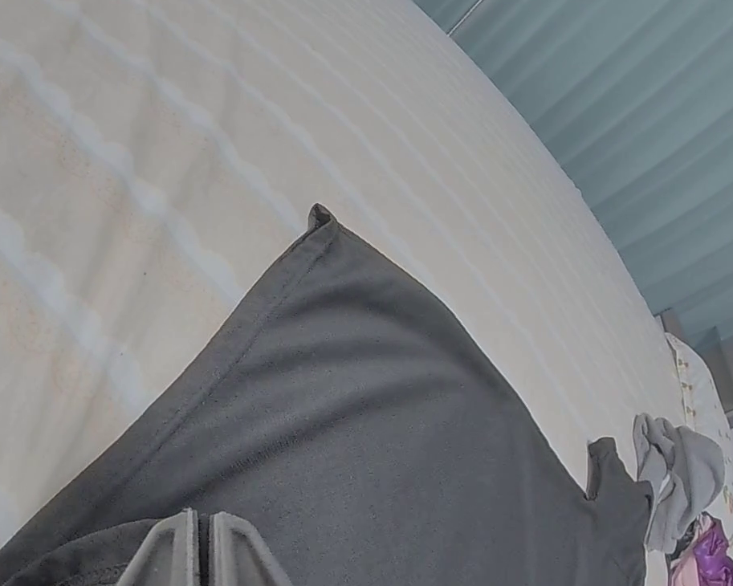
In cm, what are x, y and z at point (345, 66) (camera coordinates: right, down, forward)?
(-1.0, -26.0, 46.3)

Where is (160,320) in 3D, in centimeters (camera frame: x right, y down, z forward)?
(-9.2, 1.2, 17.3)

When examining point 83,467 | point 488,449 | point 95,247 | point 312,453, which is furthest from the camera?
point 488,449

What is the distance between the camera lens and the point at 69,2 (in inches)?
8.78

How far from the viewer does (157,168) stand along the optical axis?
20.9 centimetres

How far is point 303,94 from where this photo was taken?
0.36 meters

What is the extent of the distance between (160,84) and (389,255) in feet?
0.67

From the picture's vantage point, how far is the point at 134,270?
0.569ft

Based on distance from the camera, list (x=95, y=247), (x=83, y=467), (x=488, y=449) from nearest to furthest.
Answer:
(x=83, y=467) < (x=95, y=247) < (x=488, y=449)

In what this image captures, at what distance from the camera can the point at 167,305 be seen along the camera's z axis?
0.18m

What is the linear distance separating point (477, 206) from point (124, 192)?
411 mm

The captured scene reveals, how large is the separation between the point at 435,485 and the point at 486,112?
0.79 metres

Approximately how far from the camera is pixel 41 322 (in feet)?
0.43

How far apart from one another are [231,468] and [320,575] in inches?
2.70

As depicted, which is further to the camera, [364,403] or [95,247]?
[364,403]

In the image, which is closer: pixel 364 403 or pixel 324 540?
pixel 324 540

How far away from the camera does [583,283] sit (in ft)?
2.41

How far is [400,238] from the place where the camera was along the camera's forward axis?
0.35 m

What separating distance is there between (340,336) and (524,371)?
235mm

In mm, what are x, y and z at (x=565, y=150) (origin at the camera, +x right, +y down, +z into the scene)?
(728, -491, 1486)

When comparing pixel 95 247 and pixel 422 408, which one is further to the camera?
pixel 422 408

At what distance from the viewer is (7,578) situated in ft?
0.27

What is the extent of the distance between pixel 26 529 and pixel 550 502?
38.3 cm
